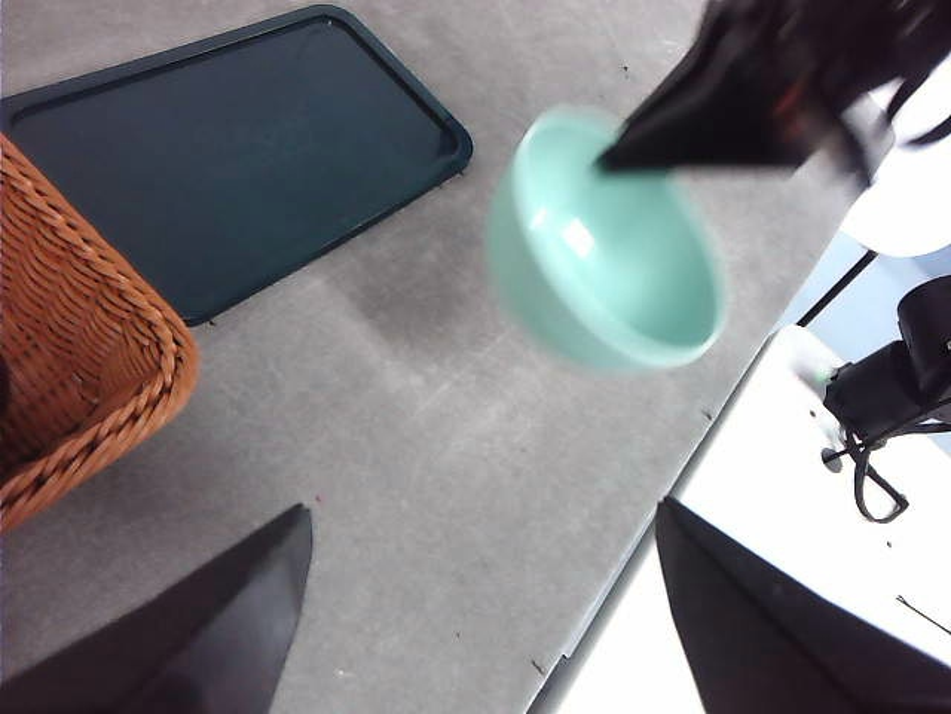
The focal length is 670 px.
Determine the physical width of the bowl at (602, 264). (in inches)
Around 4.5 in, I'd say.
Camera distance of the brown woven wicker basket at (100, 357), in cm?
30.2 cm, roughly.
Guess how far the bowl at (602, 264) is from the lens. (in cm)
Around 35.8 cm.
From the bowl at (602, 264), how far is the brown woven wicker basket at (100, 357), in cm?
Roughly 24.5 cm.
